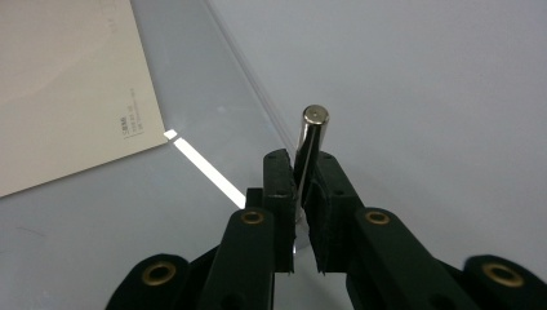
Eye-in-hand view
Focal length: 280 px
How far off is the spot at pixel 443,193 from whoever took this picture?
Roughly 12.6cm
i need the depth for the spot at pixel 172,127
Roughly 14.2cm
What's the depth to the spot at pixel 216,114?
Roughly 14.6cm
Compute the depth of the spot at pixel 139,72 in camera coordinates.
Roughly 16.0cm
